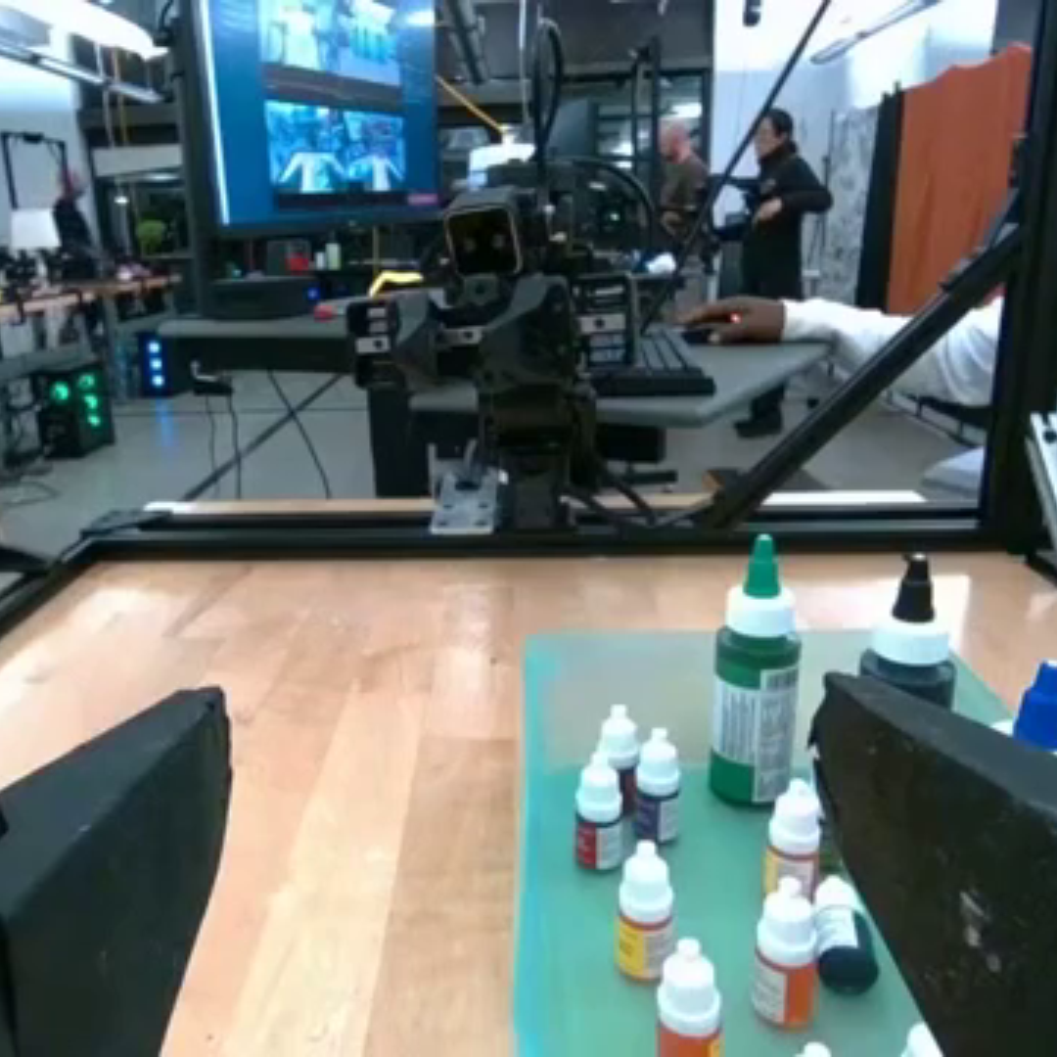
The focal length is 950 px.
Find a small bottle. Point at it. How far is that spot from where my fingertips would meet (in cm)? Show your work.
Where the fingertips would meet: at (516, 706), depth ≈ 11.0 cm
Small bottle: at (644, 896), depth ≈ 31.8 cm
Forward = object depth − fingertip depth = 31.8 − 11.0 = 20.8 cm
Right of the fingertips ≈ 6.3 cm
Down from the fingertips ≈ 10.1 cm
Total distance = √(forward² + right² + down²) = √(20.8² + 6.3² + 10.1²) = 24.0 cm
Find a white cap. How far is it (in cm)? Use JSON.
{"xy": [618, 747], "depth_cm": 39.9}
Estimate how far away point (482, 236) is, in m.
0.58
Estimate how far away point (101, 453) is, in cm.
466.2
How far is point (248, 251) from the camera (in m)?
1.38
